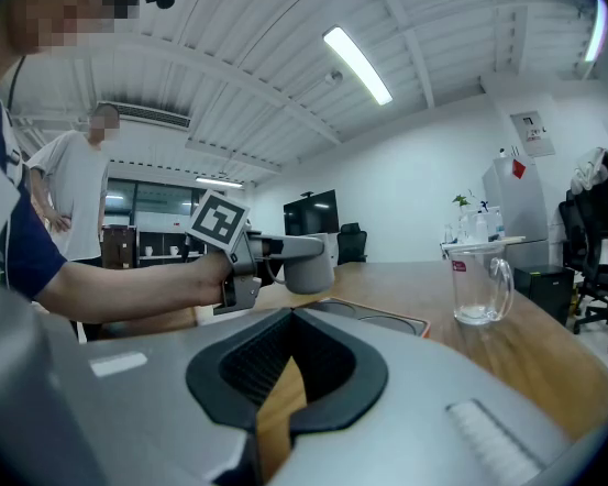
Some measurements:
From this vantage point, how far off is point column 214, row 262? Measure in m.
Approximately 0.204 m
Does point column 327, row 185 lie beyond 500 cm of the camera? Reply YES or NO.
NO
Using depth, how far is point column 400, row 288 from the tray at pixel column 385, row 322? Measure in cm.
Approximately 24.7 cm
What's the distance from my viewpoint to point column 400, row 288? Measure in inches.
Approximately 15.4 in
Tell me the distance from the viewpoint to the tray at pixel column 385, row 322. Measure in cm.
Approximately 19.3 cm
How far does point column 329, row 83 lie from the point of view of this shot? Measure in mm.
Approximately 1337 mm
